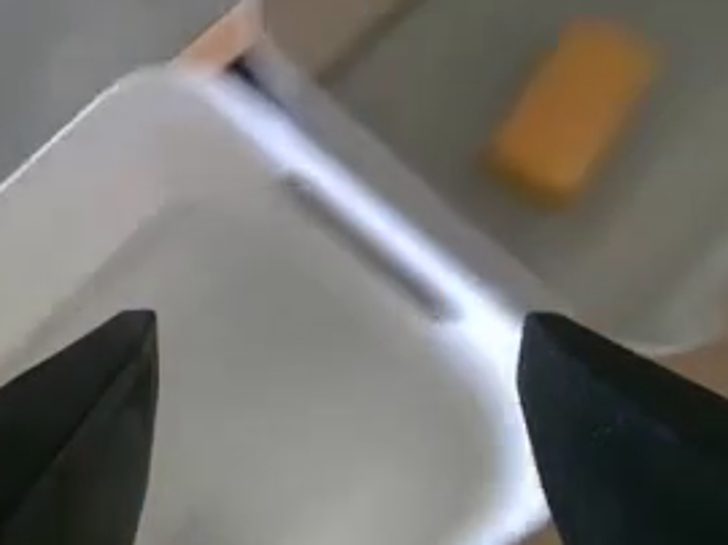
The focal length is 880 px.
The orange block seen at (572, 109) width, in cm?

3.3 centimeters

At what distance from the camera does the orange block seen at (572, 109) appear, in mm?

280 millimeters

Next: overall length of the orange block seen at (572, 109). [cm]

6.6 centimeters

